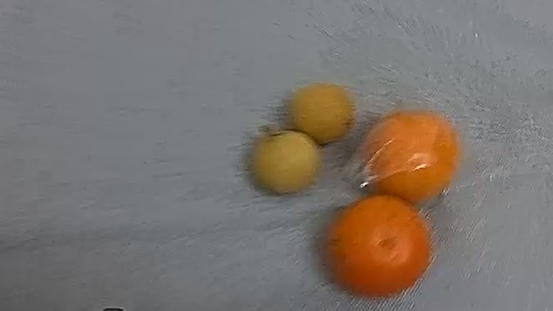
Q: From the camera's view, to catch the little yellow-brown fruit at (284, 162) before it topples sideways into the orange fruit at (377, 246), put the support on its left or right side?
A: right
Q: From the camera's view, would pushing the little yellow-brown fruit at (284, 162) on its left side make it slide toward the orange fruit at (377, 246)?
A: yes
